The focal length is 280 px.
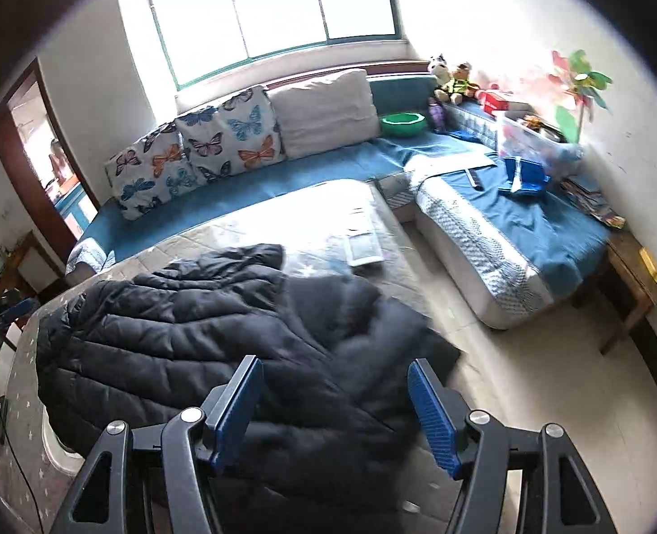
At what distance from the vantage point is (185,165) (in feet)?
4.070

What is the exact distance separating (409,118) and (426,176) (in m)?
0.602

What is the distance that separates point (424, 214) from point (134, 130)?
5.407 ft

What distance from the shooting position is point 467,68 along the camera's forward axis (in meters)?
1.101

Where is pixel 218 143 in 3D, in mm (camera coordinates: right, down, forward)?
(-555, -631, 1212)

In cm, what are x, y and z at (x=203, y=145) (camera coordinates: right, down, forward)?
(-63.8, -62.7, 120.1)

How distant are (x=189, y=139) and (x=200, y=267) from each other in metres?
1.256

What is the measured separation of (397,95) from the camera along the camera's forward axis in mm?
1324

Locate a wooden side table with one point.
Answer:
(634,282)

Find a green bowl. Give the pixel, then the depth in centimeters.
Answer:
(403,123), 125.0 centimeters

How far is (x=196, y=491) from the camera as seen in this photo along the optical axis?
0.040 meters

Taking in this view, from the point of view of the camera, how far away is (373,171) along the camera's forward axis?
3.588ft

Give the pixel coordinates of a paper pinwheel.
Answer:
(578, 89)

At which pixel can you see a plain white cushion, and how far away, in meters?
(324, 111), 1.244 meters

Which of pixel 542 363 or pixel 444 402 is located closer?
pixel 444 402

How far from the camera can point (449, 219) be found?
84.0cm

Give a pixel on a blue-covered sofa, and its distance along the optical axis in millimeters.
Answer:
(252,188), 1169 millimeters

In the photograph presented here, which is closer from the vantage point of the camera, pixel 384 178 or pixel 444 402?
pixel 444 402

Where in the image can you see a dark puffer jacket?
[225, 336]

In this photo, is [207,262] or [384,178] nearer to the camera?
[207,262]

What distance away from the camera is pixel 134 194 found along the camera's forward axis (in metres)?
1.195

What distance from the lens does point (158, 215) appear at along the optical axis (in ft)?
3.964

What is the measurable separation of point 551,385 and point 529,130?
893 millimetres
